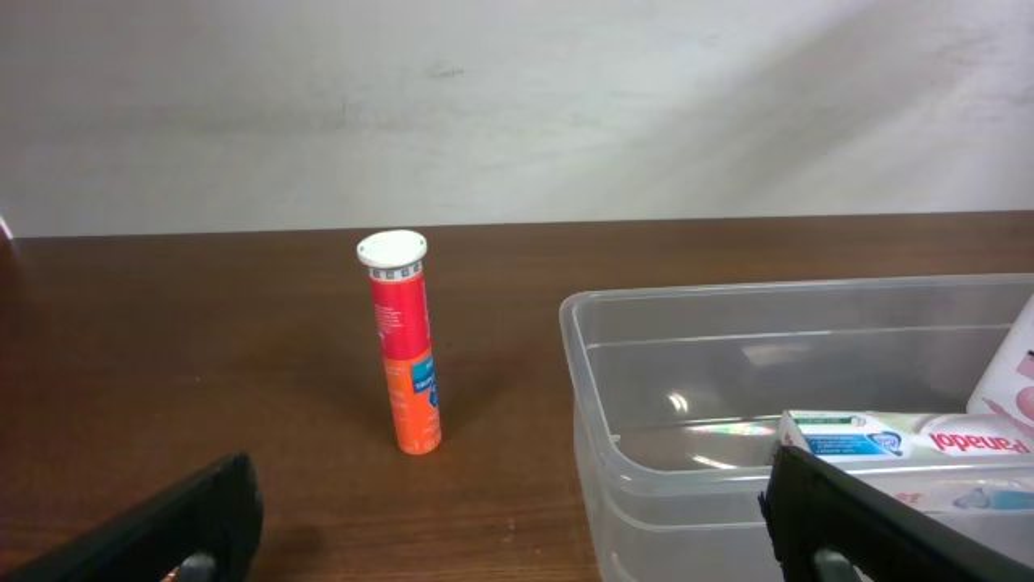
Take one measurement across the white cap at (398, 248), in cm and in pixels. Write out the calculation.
Physical span ~ 3.4 cm
Edge pixels: (357, 248), (425, 248)
Span in the image = 425 - 357 = 68 px
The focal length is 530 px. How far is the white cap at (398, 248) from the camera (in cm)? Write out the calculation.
Depth = focal length * physical span / span in the image = 530 * 3.4 / 68 = 26.5 cm
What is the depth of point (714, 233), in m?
0.608
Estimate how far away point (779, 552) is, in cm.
9.1
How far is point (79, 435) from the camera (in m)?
0.338
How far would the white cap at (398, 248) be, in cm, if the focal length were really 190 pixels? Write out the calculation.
Depth = focal length * physical span / span in the image = 190 * 3.4 / 68 = 9.5 cm
